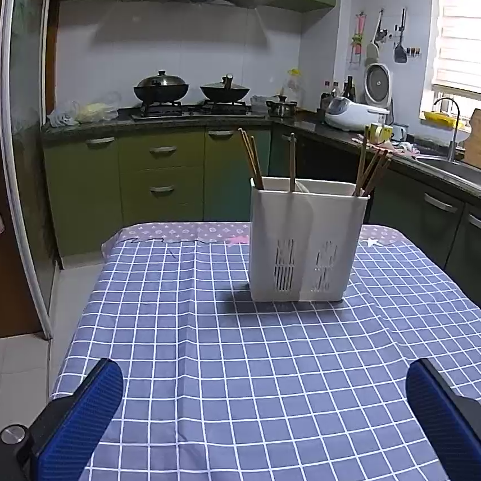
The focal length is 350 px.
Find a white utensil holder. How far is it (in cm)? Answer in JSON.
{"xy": [305, 237], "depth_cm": 42.5}
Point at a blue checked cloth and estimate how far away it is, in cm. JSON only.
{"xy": [264, 432], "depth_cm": 29.2}
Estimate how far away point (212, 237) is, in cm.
63.3
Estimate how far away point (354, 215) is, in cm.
41.3
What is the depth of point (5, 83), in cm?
78.1
